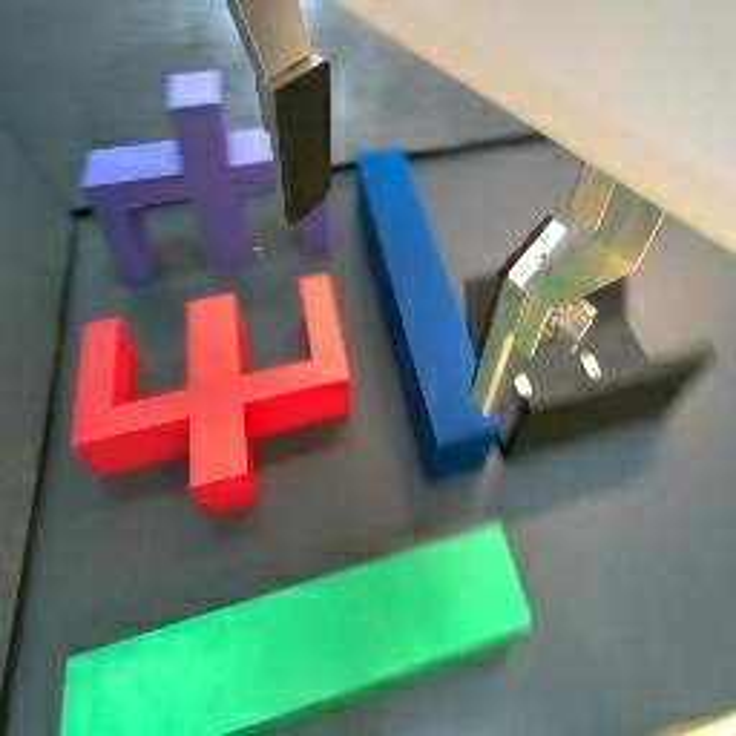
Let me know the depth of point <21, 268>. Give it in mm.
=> 304
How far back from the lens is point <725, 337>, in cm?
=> 32.5
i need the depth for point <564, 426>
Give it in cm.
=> 26.3
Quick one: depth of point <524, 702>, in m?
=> 0.219
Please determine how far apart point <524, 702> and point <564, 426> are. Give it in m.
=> 0.114
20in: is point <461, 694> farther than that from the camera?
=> no
